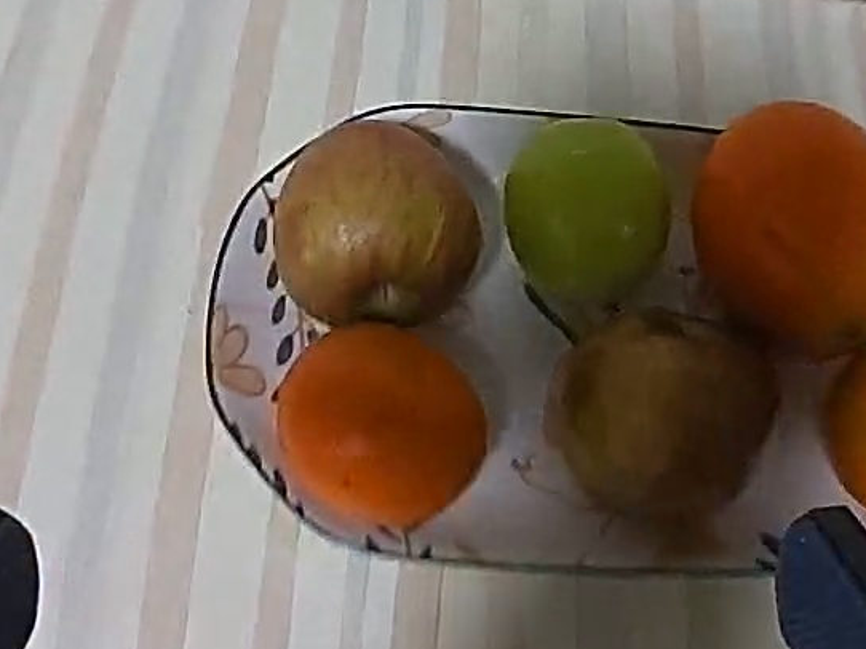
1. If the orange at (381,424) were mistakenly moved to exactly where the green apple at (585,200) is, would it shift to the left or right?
right
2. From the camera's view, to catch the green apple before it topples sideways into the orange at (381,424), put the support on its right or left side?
left
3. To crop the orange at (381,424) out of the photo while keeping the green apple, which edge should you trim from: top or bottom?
bottom
